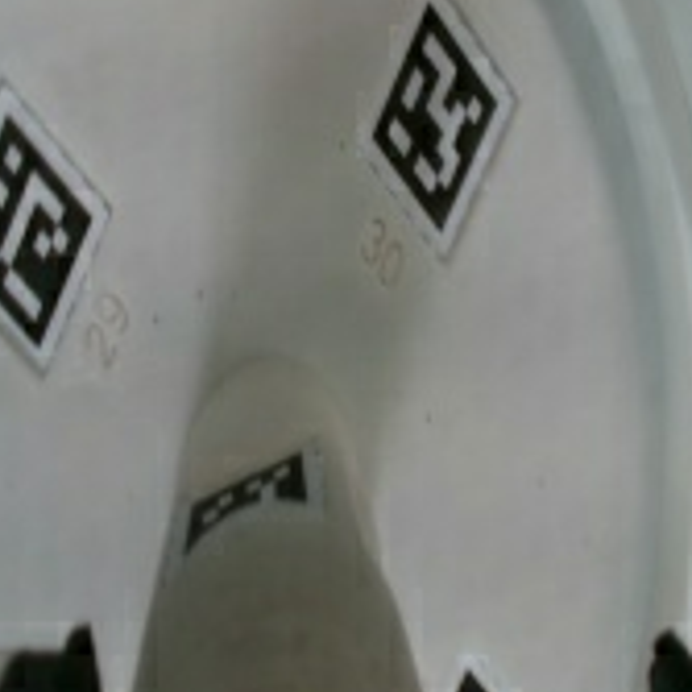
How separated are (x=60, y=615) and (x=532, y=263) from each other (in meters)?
0.116

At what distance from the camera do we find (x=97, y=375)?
5.54 inches

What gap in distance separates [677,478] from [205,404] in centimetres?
10.9

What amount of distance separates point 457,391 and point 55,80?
94 millimetres

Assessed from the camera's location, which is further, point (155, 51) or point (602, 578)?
point (602, 578)

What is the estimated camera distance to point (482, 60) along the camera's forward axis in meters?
0.143

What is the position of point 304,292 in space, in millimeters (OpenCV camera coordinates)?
(-9, -7, 144)

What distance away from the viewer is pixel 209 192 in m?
0.139

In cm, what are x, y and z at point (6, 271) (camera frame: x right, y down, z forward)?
(-7.1, -0.9, 13.6)

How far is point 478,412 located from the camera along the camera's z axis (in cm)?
15.3

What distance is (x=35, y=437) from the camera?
14.0cm

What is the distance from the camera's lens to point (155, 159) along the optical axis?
0.137m

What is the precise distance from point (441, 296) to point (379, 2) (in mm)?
39

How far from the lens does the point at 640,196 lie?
5.83 inches

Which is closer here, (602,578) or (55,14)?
(55,14)

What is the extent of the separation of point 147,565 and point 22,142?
57 mm

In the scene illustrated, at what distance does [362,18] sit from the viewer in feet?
0.456

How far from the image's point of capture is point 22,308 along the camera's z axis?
137 millimetres

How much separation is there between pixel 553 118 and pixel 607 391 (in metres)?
0.039

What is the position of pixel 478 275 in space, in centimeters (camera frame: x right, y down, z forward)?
(3.0, -0.9, 14.9)
